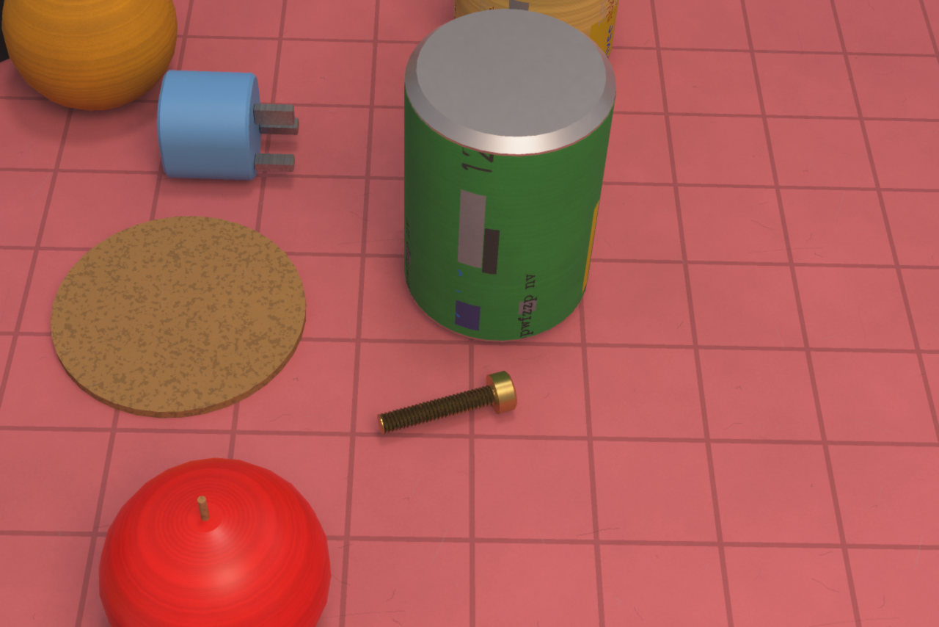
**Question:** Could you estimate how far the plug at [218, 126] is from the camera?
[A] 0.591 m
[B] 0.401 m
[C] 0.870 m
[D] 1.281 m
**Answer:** [A] 0.591 m

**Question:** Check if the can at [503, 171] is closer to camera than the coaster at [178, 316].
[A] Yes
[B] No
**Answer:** [A] Yes

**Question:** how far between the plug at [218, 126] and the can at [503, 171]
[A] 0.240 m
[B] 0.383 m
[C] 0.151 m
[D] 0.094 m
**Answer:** [C] 0.151 m

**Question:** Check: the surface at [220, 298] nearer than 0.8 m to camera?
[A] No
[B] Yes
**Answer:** [B] Yes

